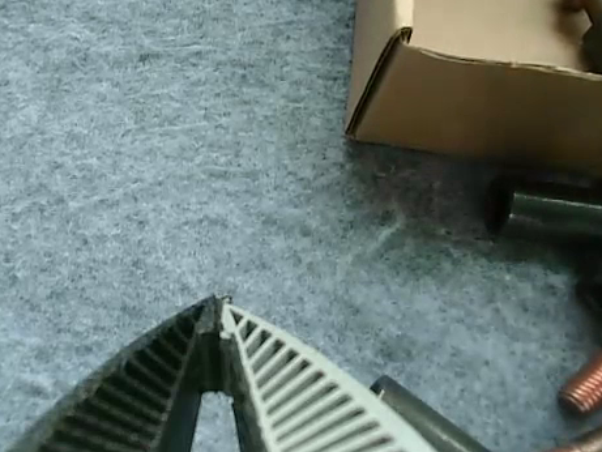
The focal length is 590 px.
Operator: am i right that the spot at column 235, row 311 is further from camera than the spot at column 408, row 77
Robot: no
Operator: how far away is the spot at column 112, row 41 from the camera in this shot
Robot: 18.8 cm
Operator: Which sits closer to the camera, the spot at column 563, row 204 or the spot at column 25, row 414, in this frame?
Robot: the spot at column 25, row 414
